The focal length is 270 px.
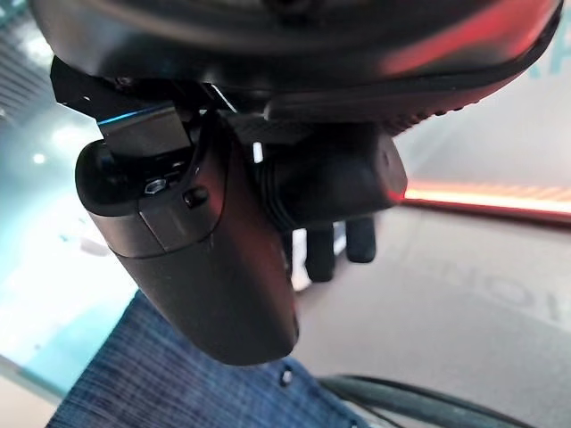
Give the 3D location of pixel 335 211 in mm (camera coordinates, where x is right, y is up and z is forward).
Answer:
(15, 3, 77)

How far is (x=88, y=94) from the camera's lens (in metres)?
0.053

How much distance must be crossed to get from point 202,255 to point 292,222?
0.095 feet

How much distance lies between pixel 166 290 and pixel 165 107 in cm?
4.2

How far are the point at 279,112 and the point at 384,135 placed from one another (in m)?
0.034

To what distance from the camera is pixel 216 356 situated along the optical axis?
8.2cm

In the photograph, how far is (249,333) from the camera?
7.9 centimetres

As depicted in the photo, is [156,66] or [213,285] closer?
[156,66]

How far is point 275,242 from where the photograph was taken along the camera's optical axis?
0.259 feet

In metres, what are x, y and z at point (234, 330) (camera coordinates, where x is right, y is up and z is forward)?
(-0.014, -0.031, 0.077)

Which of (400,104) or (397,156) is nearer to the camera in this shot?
(400,104)

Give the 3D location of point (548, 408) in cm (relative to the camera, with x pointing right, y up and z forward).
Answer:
(47.5, -33.2, 46.4)

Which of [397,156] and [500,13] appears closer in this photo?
[500,13]

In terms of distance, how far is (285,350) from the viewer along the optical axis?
8.7 cm

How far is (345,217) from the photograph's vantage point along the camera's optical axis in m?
0.078

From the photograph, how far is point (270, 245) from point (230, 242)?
0.053 feet

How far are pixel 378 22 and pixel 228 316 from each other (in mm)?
71

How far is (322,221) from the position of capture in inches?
3.12

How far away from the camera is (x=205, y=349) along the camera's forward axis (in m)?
0.080

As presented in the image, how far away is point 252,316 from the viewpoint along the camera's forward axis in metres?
0.075
